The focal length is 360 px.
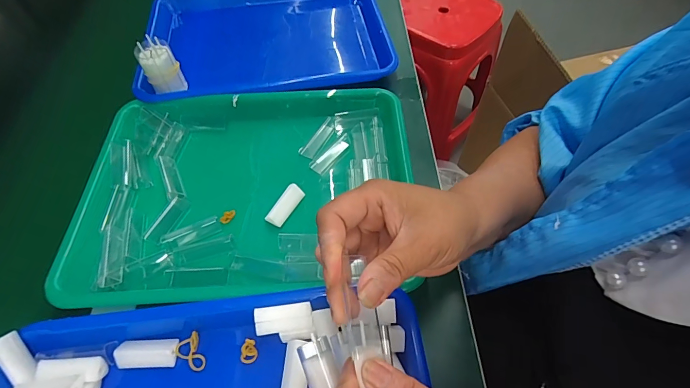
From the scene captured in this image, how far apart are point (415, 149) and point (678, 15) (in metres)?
2.595

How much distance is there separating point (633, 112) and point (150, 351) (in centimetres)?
38.6

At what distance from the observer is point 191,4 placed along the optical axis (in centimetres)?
56.5

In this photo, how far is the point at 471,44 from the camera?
3.152ft

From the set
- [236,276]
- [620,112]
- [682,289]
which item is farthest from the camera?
[236,276]

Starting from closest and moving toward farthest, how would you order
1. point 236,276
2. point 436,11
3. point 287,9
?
point 236,276 < point 287,9 < point 436,11

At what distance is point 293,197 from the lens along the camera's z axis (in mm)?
372

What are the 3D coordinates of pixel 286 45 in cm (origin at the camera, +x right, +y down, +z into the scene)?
(-10.5, -26.4, 64.3)

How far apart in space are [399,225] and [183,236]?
0.770 ft

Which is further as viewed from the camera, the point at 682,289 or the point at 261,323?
the point at 261,323

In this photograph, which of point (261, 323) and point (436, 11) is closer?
point (261, 323)

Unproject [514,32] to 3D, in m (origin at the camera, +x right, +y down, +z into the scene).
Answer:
(0.309, -0.294, 0.655)

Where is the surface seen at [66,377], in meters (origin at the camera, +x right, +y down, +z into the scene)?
(-0.211, 0.138, 0.272)

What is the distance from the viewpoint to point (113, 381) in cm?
28.7

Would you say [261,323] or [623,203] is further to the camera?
[261,323]

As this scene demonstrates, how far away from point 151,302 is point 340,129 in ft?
0.877

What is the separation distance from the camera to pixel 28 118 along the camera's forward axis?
64.19 inches

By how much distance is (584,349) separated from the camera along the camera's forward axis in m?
0.259

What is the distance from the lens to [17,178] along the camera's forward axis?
1.516 metres

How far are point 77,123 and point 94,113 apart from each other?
0.110 metres

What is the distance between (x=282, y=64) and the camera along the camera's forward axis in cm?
67.0

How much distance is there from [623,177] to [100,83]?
7.004 ft

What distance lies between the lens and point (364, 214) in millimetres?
218
